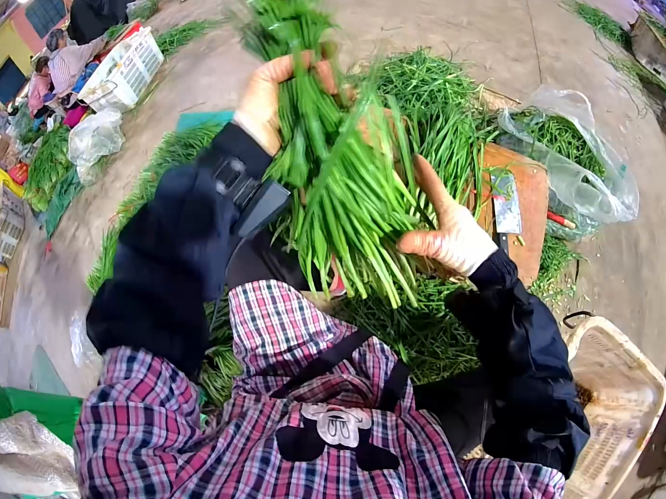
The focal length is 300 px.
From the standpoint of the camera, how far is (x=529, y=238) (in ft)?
1.87

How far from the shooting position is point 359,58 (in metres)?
1.25

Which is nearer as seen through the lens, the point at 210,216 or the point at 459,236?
the point at 210,216

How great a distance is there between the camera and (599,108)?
0.99 metres

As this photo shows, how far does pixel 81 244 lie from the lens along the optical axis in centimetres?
108.9

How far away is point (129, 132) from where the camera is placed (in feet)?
4.39

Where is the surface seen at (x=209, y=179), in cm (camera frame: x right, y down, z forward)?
(-11.6, -6.3, 25.1)

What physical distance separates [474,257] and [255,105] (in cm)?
27.1

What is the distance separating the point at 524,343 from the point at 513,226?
0.42m

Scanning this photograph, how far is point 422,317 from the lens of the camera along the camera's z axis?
0.76 m

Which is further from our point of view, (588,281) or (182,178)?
(588,281)

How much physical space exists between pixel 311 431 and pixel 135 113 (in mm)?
1950

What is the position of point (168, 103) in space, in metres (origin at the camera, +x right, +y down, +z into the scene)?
(-1.023, -0.866, 1.430)

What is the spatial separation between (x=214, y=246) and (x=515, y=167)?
0.72 m

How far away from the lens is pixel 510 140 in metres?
0.83

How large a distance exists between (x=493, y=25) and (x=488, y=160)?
153.5 cm

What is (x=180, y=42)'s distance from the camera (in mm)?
1607

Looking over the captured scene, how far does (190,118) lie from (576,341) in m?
1.65

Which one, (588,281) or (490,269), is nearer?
(490,269)

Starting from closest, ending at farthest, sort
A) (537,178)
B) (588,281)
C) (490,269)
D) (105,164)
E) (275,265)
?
(490,269) → (275,265) → (537,178) → (588,281) → (105,164)

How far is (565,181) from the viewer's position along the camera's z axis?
0.60 metres

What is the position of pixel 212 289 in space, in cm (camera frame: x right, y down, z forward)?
(-12.1, 4.2, 27.8)

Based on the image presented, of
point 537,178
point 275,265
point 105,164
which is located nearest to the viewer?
point 275,265
